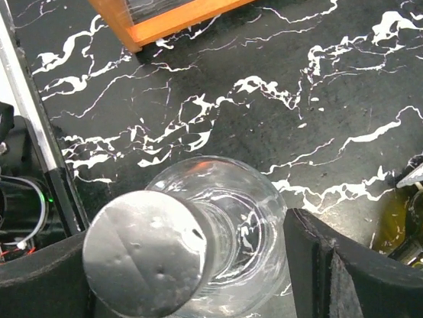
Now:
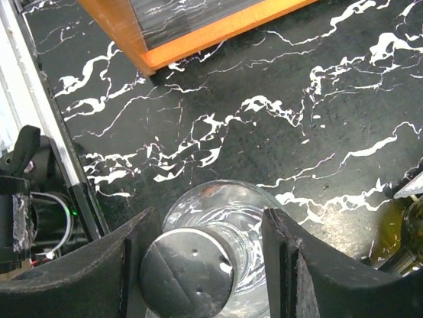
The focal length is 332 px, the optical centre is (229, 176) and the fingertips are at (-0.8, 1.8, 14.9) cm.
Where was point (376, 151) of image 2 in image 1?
[378, 137]
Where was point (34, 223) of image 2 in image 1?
[1, 208]
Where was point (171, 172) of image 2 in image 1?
[156, 156]
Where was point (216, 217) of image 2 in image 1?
[200, 197]
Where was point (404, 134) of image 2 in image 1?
[408, 119]
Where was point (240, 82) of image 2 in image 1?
[233, 61]
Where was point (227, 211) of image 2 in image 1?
[215, 193]
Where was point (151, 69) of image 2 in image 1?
[137, 45]
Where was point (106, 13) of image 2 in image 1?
out of view
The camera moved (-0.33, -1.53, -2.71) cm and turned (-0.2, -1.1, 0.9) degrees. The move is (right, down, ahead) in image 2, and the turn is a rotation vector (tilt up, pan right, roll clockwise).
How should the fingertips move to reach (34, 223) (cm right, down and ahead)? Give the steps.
Match in image 1: (1, 208)
Lens distortion: small
Without the rotation = (1, 208) rotated by (0.2, 1.1, -0.9) degrees = (11, 210)
Disparity in x = 11 − 34 = -23 px
Pixels from centre = 11 − 229 = -218 px
Depth = (focal length × move right − pixels from centre × move ahead) / disparity = (332 × (-0.33) − (-218) × (-2.71)) / (-23) = (-109.56 − 590.78) / (-23) = -700.34 / (-23) = 30.4 cm
Right of the camera ≈ -18.0 cm
Down from the camera ≈ 4.4 cm
Offset = (right, down, depth) − fingertips = (-18.0, 4.4, 30.4) − (-0.8, 1.8, 14.9) = (-17.2, 2.6, 15.5) cm
Between the fingers? no
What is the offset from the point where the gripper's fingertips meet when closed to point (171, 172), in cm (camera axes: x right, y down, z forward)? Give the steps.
Match in image 1: (156, 156)
Lens distortion: small
Without the rotation = (156, 156) rotated by (0.2, 1.1, -0.9) degrees = (162, 156)
Disparity in y = 156 − 172 = -16 px
Pixels from centre = 156 − 176 = -20 px
Depth = (focal length × move down − pixels from centre × move ahead) / disparity = (332 × (-1.53) − (-20) × (-2.71)) / (-16) = (-507.96 − 54.2) / (-16) = -562.16 / (-16) = 35.1 cm
Right of the camera = (x − centre x) × depth / focal length = (171 − 229) × 35.1 / 332 = -6.1 cm
Down from the camera = (y − centre y) × depth / focal length = (172 − 176) × 35.1 / 332 = -0.4 cm
Offset = (right, down, depth) − fingertips = (-6.1, -0.4, 35.1) − (-0.8, 1.8, 14.9) = (-5.3, -2.2, 20.2) cm
Between the fingers? no
